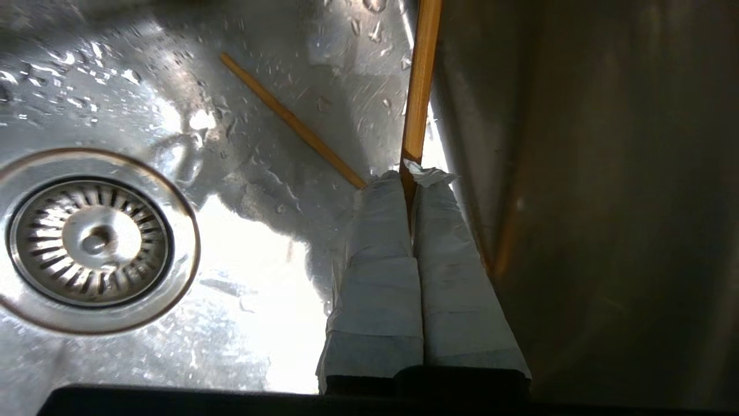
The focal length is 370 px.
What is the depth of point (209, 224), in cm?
24.7
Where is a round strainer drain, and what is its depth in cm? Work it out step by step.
Pixel: (88, 231)
Endpoints: (89, 179), (89, 305)
Span in pixels = 305 - 179 = 126 px
Physical span ≈ 8.2 cm
Depth = focal length × physical span / span in pixels = 370 × 8.2 / 126 = 24.1 cm
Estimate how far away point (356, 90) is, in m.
0.26
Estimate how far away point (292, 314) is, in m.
0.27
